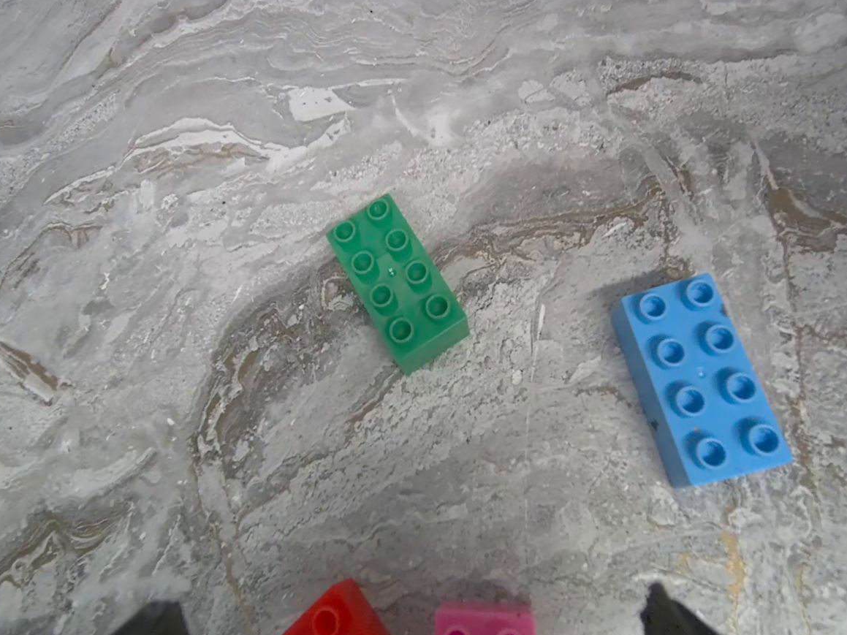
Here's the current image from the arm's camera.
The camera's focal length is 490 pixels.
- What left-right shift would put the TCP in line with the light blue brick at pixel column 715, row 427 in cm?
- 9.8 centimeters to the right
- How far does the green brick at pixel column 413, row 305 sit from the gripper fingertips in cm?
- Roughly 11.8 centimeters
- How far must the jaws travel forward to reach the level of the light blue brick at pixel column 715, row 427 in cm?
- Roughly 7.0 centimeters
